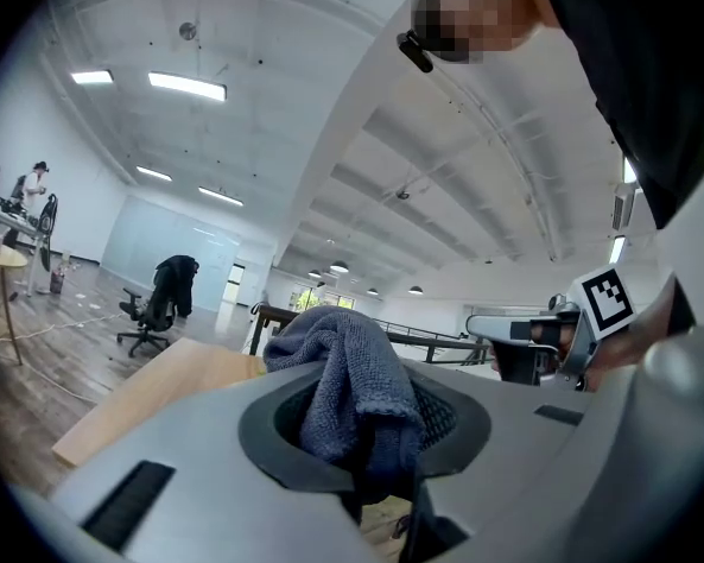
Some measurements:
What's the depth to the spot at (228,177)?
The camera is separated from the spot at (228,177) by 3.65 metres.
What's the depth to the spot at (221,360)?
The camera is separated from the spot at (221,360) by 0.68 metres.
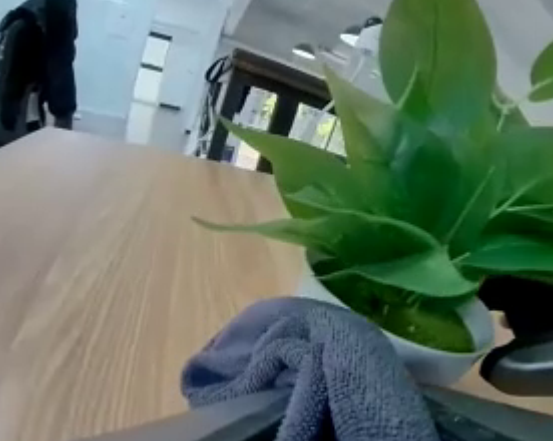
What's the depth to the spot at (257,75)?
The camera is separated from the spot at (257,75) by 0.75 metres.
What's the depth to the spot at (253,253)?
The camera is separated from the spot at (253,253) by 0.35 metres.
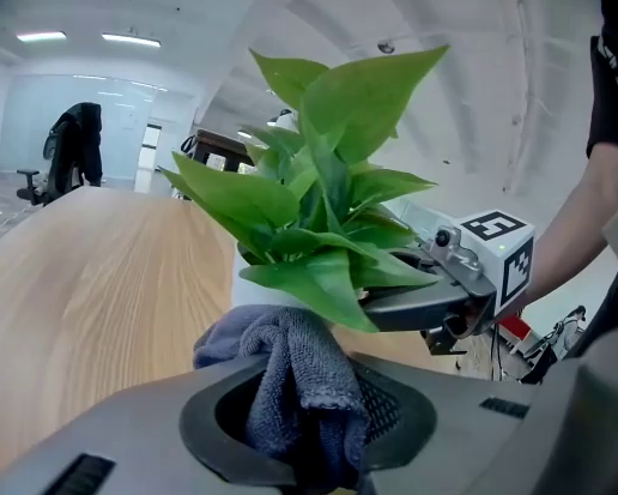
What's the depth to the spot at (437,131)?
The camera is separated from the spot at (437,131) by 3.40 metres.
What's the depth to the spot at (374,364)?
The camera is separated from the spot at (374,364) by 0.09 metres.
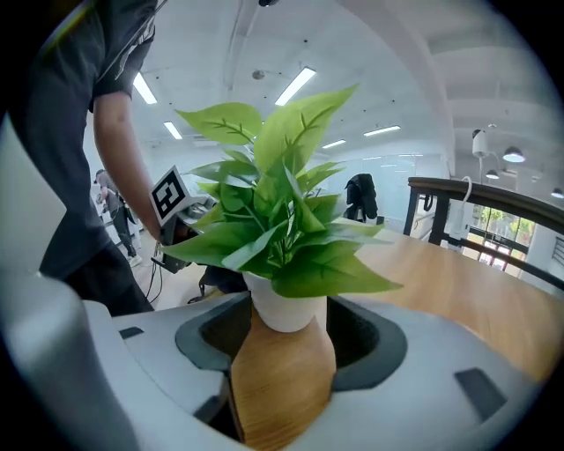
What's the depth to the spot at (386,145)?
The camera is separated from the spot at (386,145) by 3.49 metres.
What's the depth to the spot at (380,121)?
The camera is separated from the spot at (380,121) by 3.02 metres.
